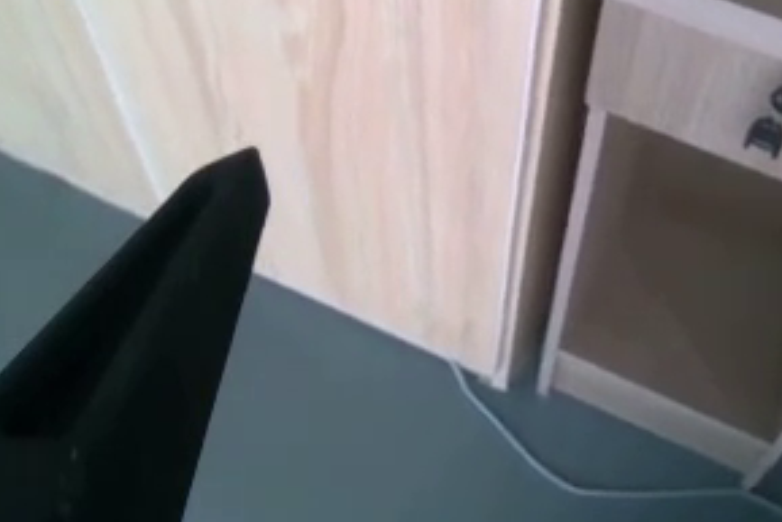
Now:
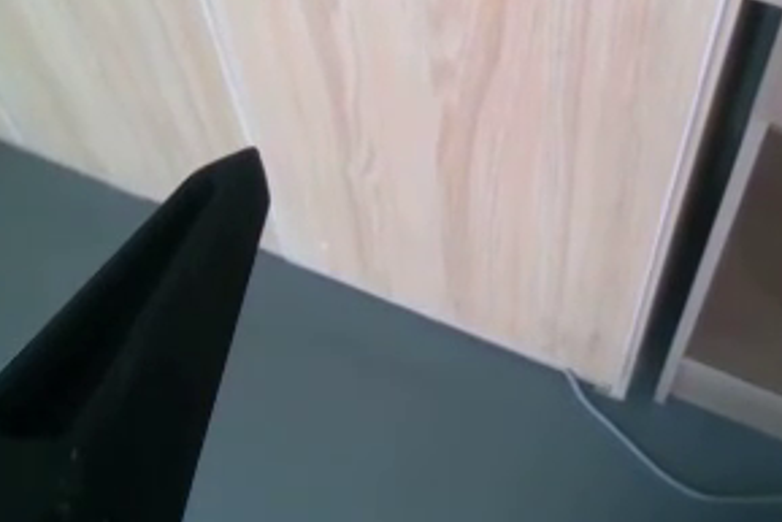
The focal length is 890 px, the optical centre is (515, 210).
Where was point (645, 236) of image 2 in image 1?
[499, 223]
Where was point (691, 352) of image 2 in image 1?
[565, 345]
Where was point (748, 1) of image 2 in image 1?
out of view
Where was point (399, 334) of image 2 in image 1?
[289, 316]
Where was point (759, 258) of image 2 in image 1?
[645, 255]
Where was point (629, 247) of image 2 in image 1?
[486, 233]
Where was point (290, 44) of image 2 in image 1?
[151, 14]
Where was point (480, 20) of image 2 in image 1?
out of view
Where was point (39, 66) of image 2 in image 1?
out of view
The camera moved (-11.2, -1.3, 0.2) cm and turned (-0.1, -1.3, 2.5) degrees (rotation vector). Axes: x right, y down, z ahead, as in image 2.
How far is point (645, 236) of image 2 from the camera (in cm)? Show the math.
Match in image 1: (499, 223)
Lens distortion: small
Corrected for the turn = (499, 223) rotated by (0.1, 1.3, -2.5) degrees = (520, 222)
Parallax in x = 520 - 645 = -125 px
Pixels from centre = 520 - 515 = 5 px
Depth = (focal length · move right - pixels from centre · move ahead) / parallax = (890 · (-11.2) - 5 · 0.2) / (-125) = (-9968 - 1) / (-125) = -9969 / (-125) = 79.8 cm
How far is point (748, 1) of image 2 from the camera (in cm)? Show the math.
Match in image 1: out of view, so can't triangulate
Depth by eye ≈ 59.1 cm
